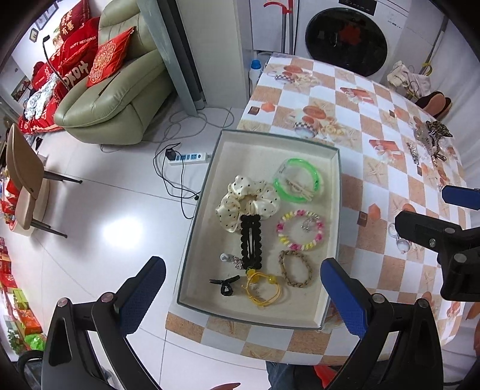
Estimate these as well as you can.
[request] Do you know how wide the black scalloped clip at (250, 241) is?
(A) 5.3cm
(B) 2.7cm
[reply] B
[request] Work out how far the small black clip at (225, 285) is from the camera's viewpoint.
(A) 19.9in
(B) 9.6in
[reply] B
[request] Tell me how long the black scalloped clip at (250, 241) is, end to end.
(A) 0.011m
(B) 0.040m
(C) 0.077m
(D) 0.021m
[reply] C
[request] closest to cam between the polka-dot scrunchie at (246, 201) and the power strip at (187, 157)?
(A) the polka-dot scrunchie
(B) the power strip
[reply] A
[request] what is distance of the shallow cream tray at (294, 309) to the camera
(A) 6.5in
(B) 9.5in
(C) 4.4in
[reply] B
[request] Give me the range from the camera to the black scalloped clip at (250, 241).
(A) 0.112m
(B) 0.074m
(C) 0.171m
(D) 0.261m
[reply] D
